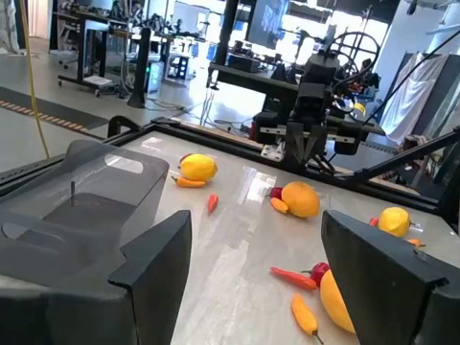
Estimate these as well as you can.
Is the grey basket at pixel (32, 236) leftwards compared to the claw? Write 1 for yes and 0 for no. 1
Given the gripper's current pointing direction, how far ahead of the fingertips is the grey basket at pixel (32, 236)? About 13.6cm
